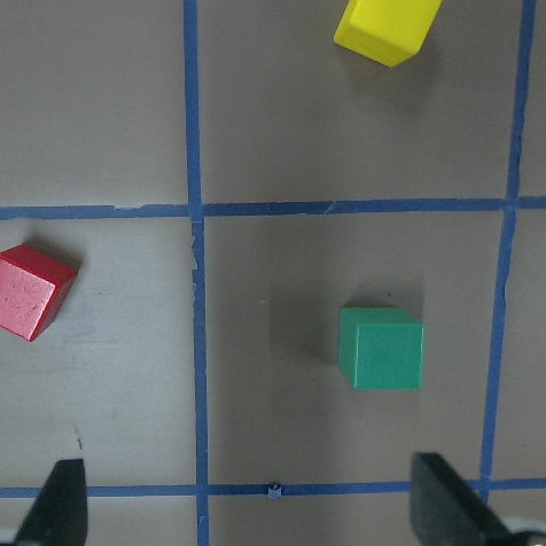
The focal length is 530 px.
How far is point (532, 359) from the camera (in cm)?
43.1
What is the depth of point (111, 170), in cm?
40.5
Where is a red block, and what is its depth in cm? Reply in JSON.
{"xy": [28, 286], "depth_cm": 37.0}
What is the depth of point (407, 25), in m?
0.337
